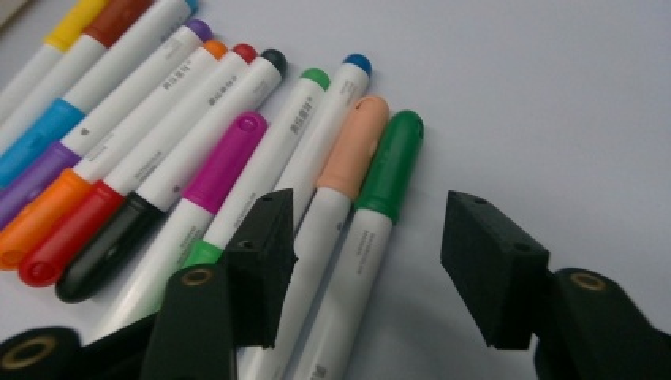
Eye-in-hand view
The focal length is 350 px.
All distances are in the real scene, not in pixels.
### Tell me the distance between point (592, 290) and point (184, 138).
150 millimeters

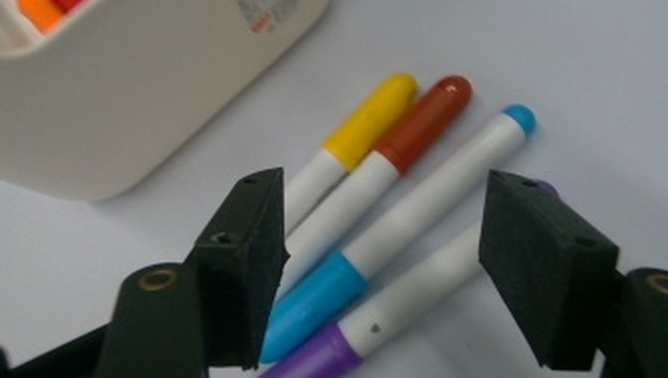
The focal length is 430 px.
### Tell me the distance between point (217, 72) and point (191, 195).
56 millimeters

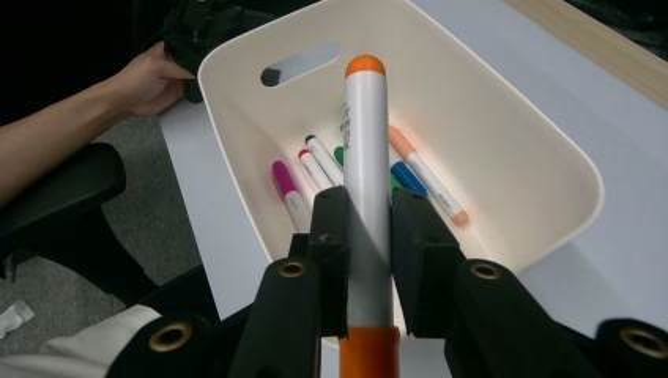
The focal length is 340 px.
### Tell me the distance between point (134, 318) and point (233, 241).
179 millimeters

